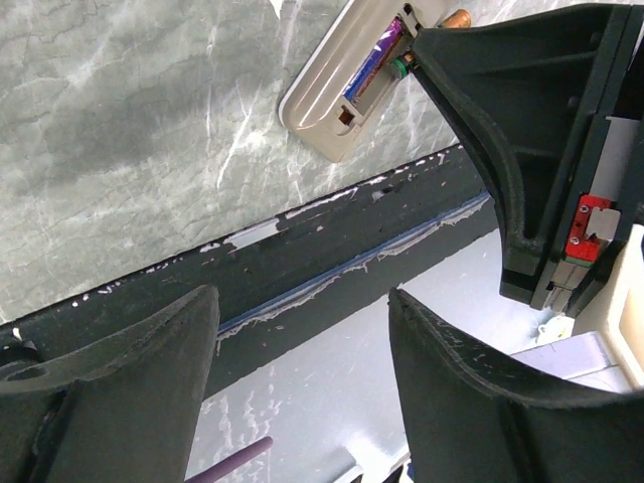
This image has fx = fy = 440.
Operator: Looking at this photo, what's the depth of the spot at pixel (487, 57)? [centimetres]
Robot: Approx. 17.8 cm
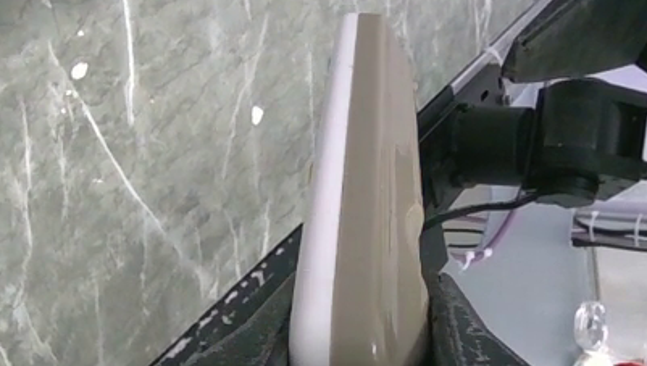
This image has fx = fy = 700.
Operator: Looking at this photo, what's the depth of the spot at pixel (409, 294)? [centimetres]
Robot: Approx. 11.3 cm
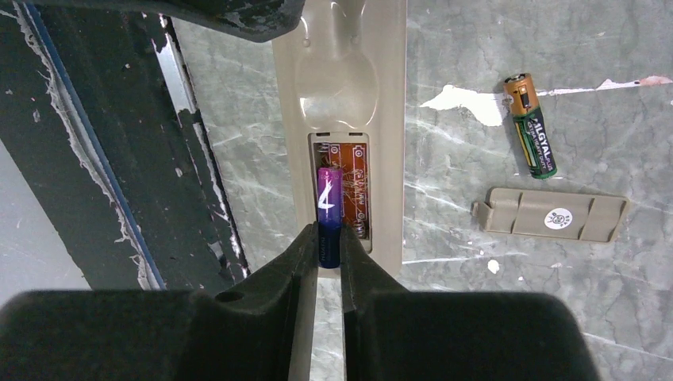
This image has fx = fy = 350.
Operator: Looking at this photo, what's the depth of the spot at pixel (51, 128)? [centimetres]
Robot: Approx. 17.4 cm
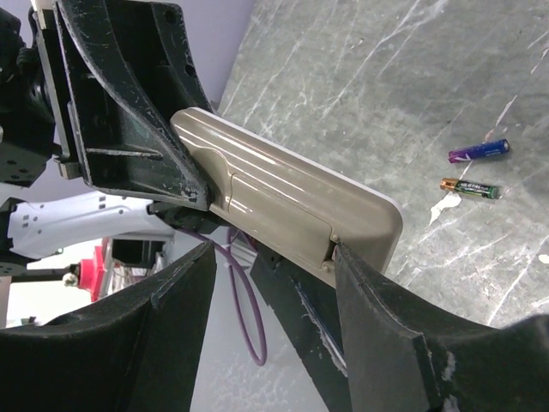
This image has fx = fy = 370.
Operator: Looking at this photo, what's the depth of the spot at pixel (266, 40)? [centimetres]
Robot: Approx. 58.8 cm
